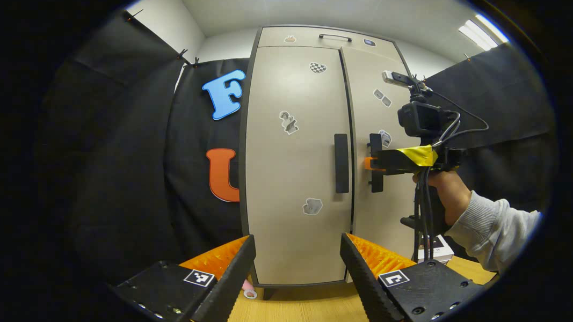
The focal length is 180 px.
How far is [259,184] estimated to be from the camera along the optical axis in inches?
14.54

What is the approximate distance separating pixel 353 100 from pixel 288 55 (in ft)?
0.772

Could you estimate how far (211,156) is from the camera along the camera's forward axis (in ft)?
2.654

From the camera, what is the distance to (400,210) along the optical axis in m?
0.364

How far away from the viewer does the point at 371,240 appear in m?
0.358

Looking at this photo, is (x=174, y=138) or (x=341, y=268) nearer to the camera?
(x=341, y=268)

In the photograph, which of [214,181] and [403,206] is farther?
[214,181]

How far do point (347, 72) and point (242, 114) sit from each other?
309 mm

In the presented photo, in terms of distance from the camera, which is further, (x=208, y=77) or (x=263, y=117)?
(x=208, y=77)

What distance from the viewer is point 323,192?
0.370 meters

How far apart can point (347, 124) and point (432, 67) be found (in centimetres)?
180.8

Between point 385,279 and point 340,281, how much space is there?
444mm

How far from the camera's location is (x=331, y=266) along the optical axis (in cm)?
35.8

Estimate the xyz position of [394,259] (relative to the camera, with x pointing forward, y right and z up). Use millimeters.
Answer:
(80, 70, -75)

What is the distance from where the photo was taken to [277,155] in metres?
0.375

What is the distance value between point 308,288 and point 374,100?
0.651 m

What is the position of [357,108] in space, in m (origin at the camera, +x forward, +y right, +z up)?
(0.382, 0.173, 0.149)

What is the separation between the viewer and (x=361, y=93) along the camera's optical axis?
0.387m

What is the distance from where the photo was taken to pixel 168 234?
65.0 centimetres

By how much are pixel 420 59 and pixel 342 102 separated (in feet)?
5.639

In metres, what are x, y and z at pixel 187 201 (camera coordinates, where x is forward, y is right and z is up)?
(0.771, -0.521, -0.234)
